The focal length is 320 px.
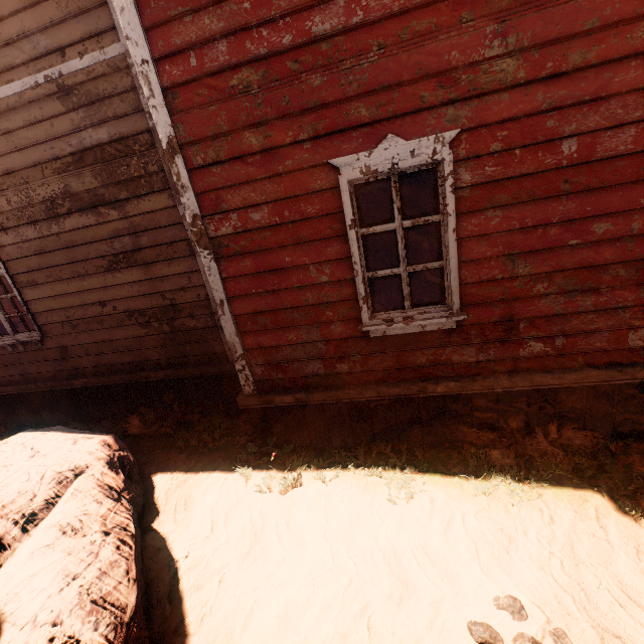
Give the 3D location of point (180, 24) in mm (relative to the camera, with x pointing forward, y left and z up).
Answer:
(2635, 1157, 2433)

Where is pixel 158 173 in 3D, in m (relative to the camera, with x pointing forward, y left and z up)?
(4.04, 2.05, 1.86)

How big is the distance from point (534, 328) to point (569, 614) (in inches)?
86.6

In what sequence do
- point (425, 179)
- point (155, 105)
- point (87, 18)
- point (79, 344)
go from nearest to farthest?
point (155, 105) < point (87, 18) < point (79, 344) < point (425, 179)

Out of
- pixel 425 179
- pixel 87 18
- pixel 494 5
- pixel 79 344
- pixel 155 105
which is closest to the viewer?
pixel 494 5

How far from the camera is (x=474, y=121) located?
101 inches

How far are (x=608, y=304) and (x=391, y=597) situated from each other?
3.15 m

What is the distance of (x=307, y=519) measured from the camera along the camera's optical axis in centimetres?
339

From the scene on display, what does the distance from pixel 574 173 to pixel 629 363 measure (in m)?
1.91

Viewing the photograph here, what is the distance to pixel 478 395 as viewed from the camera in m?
3.61

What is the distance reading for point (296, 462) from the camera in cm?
408

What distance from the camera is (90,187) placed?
167 inches

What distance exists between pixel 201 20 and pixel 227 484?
4726 mm

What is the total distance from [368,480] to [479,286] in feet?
7.98

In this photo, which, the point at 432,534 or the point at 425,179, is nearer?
the point at 432,534

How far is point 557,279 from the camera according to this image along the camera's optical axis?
2.91 meters

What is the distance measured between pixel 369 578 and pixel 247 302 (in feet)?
9.22

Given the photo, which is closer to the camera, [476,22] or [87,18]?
[476,22]

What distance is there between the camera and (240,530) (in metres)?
3.41

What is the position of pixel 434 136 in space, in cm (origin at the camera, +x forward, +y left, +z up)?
(262, -91, 151)

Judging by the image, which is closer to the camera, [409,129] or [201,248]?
[409,129]

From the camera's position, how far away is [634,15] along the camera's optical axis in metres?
2.18

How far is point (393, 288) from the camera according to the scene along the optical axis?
6930mm
